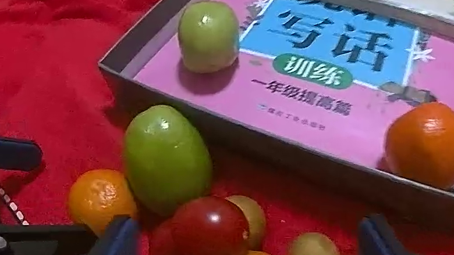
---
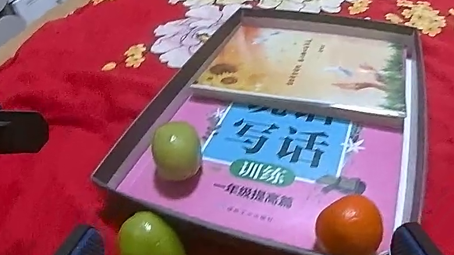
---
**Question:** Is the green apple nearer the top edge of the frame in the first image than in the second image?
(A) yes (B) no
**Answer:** (A) yes

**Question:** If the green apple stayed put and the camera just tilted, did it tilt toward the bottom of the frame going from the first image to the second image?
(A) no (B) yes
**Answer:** (A) no

